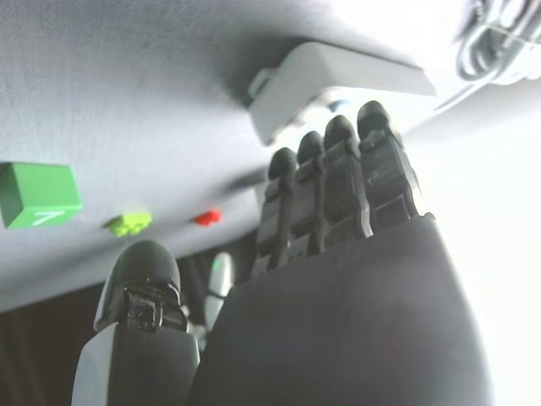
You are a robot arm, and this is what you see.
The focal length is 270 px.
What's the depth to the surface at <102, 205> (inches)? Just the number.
8.6
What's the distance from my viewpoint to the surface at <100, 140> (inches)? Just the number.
5.5
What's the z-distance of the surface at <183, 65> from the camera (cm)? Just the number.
11.7
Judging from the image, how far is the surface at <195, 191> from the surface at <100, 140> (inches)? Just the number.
5.7
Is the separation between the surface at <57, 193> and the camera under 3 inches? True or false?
False
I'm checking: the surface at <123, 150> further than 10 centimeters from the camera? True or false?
True
